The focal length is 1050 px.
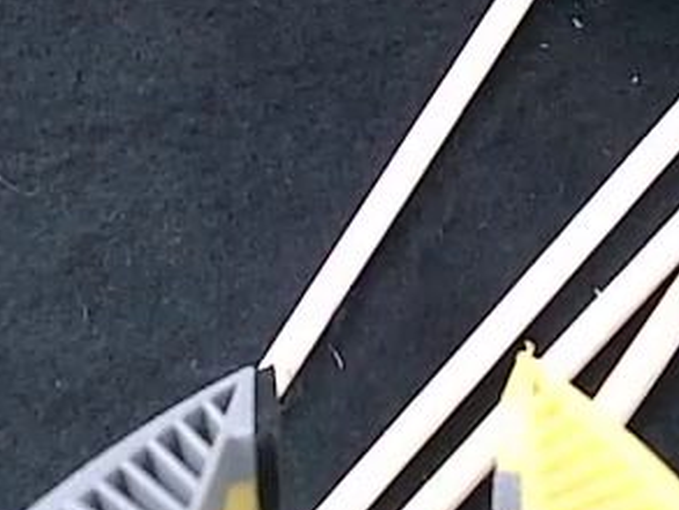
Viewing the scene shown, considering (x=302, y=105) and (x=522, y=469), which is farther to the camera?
(x=302, y=105)

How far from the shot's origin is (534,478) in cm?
11.6

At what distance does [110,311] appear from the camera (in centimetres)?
17.5

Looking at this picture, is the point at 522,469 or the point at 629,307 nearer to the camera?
the point at 522,469

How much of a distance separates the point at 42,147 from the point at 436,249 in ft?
0.241

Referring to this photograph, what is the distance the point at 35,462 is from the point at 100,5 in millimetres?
85

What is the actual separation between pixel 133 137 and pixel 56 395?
0.047 meters

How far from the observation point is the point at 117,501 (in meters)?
0.103

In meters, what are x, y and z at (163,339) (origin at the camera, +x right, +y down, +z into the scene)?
(-0.029, 0.014, 0.172)

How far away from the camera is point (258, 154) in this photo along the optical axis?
0.598 feet

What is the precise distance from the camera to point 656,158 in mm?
171

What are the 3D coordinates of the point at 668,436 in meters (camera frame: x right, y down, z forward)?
(0.048, 0.027, 0.157)

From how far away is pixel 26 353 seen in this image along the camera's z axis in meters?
0.175

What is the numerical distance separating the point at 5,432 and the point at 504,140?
0.095 metres

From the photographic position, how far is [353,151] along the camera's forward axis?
0.180m

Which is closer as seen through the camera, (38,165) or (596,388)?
(596,388)

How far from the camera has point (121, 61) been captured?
0.632ft
